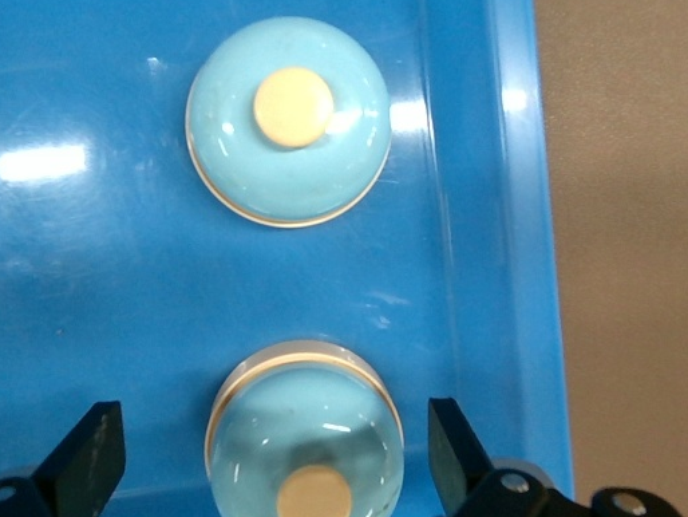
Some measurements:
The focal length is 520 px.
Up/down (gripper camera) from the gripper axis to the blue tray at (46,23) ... up
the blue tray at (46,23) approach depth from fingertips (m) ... 0.018
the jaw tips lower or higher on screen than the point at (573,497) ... higher
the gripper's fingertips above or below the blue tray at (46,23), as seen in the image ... below
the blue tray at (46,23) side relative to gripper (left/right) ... left
